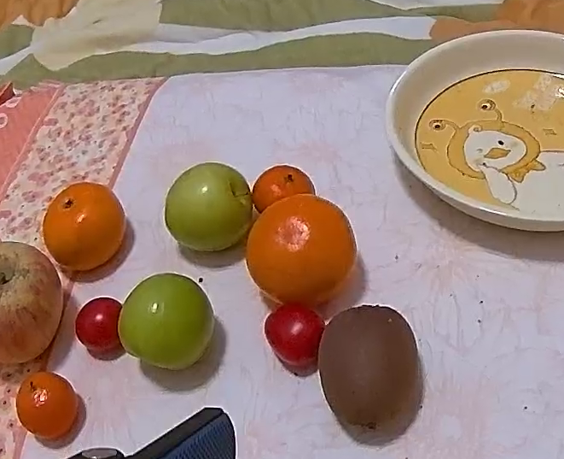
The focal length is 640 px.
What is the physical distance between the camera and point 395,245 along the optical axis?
37.9cm

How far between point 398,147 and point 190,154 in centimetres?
16.6

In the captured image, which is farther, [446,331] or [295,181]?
[295,181]

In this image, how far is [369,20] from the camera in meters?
0.860

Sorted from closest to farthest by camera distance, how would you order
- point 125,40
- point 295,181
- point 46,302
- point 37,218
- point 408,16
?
point 46,302 < point 295,181 < point 37,218 < point 408,16 < point 125,40

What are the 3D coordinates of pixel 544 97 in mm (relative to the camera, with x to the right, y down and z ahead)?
(190, -100, 435)

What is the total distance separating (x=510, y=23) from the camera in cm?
82.0

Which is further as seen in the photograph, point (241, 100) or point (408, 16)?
point (408, 16)

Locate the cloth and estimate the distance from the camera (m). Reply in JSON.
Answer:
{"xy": [551, 352], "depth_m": 0.310}

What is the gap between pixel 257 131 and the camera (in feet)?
1.561

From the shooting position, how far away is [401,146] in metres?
0.384

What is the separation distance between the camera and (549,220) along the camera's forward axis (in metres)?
0.330

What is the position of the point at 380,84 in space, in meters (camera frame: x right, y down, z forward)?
(0.074, -0.114, 0.487)

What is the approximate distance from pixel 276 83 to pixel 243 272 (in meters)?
0.189

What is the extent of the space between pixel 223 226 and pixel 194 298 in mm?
59

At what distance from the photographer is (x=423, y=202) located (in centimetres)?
39.6

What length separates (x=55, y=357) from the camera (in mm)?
378

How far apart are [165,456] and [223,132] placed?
1.296 ft
